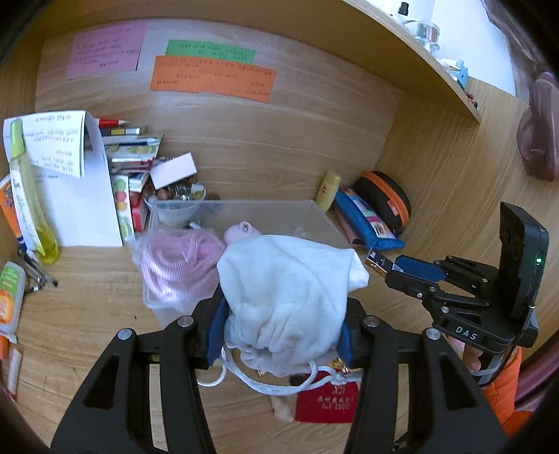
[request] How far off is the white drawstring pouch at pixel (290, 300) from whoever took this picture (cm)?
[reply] Around 7.9 centimeters.
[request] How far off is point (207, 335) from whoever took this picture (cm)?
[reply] Around 6.9 centimeters.
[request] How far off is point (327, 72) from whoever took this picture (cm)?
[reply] Around 32.7 centimeters.
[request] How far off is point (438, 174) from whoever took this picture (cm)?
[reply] Around 34.8 centimeters.
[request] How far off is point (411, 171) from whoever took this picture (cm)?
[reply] Around 41.4 centimeters.
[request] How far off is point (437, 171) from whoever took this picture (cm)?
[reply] Around 35.1 centimeters.
